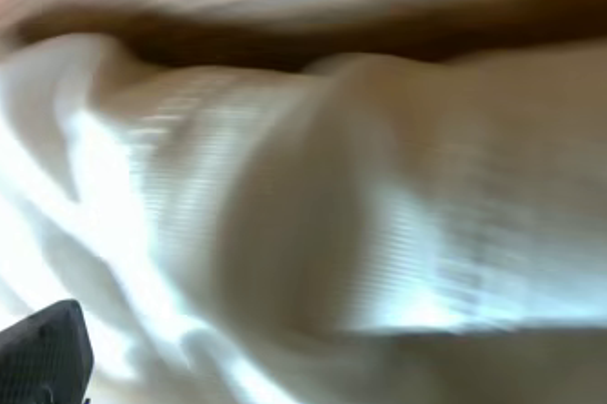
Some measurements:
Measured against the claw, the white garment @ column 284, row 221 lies left.
